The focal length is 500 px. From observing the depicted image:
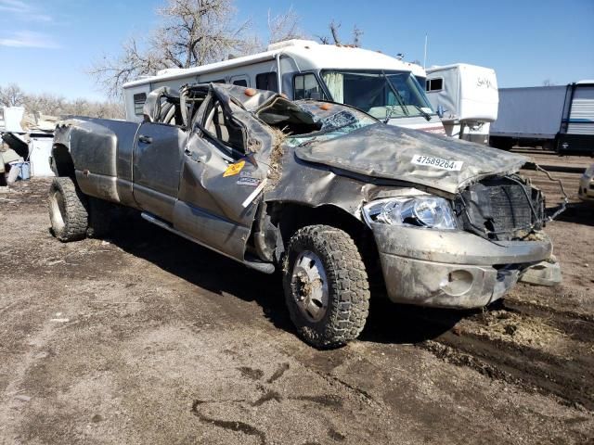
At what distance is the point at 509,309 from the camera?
427 centimetres

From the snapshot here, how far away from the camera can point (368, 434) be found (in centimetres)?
263

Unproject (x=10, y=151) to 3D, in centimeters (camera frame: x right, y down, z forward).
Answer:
(-773, -192, 1357)

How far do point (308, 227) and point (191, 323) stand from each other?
1300mm

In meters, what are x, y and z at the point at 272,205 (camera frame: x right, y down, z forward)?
(-0.19, -0.13, 3.88)

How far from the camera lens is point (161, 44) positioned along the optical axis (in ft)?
84.9

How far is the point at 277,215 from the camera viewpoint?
3941 mm

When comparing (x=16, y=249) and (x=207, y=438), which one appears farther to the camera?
(x=16, y=249)

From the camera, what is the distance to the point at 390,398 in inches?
117

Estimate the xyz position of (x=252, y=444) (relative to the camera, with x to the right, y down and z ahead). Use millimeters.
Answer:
(-223, 1125, 2545)

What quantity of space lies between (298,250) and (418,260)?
927mm

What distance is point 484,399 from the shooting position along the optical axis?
2.97 meters

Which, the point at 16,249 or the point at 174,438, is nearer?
the point at 174,438

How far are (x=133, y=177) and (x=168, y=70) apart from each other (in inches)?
364

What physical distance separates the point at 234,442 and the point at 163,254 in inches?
156

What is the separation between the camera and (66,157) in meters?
6.92

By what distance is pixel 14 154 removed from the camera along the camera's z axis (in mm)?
13453

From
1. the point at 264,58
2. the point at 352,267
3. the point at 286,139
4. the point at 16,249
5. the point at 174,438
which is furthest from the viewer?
the point at 264,58

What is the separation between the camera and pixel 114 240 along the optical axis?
6938mm

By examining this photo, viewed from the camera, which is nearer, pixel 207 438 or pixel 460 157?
pixel 207 438

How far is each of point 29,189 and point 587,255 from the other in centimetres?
1146

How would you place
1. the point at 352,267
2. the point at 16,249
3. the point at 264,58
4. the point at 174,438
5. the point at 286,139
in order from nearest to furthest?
the point at 174,438 < the point at 352,267 < the point at 286,139 < the point at 16,249 < the point at 264,58

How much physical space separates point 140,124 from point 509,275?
4114 mm
